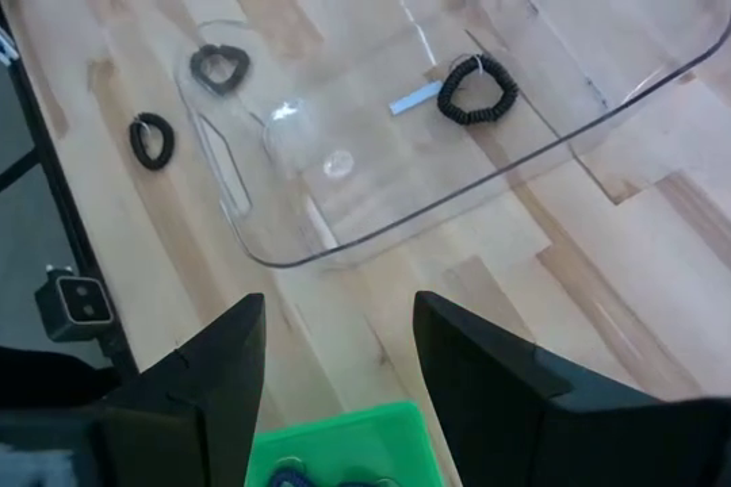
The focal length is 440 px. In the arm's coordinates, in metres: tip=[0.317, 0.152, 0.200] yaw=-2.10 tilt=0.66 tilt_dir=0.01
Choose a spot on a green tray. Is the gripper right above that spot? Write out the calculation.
Green tray: at (364, 445)
Going straight down, the gripper lands at: (434, 326)
Gap right in the image ~ -0.048 m
Gap up in the image ~ -0.079 m
Image right, in the arm's axes = (cos(yaw), sin(yaw)) = (cos(-2.10), sin(-2.10)) = (-0.505, -0.863)
Image up, in the arm's axes = (-sin(yaw), cos(yaw)) = (0.863, -0.505)
Move = gap right * image right + gap up * image up = -0.048 * (-0.505, -0.863) + (-0.079) * (0.863, -0.505) = (-0.044, 0.081) m
New position = tip + move = (0.317, 0.152) + (-0.044, 0.081) = (0.273, 0.233) m
Distance to move = sqrt((-0.044)**2 + 0.081**2) = 0.092 m
Lined up (within 0.02 m)? 0.092 >= 0.02, so no
